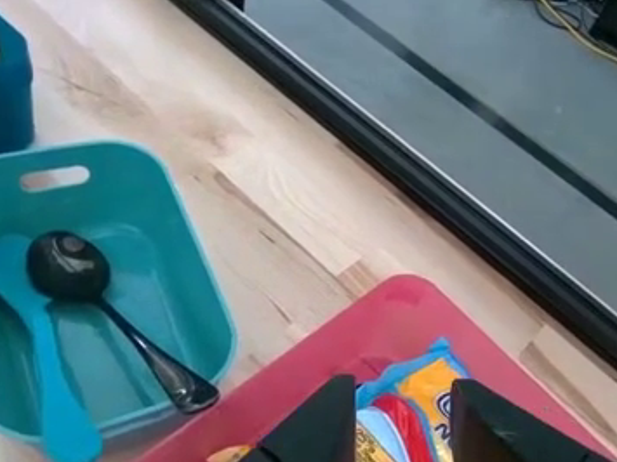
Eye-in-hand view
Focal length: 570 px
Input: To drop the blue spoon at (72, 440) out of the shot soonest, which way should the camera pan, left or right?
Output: right
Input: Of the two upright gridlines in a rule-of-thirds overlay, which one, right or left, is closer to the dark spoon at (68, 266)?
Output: left
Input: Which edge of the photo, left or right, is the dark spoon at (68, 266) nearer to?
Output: left
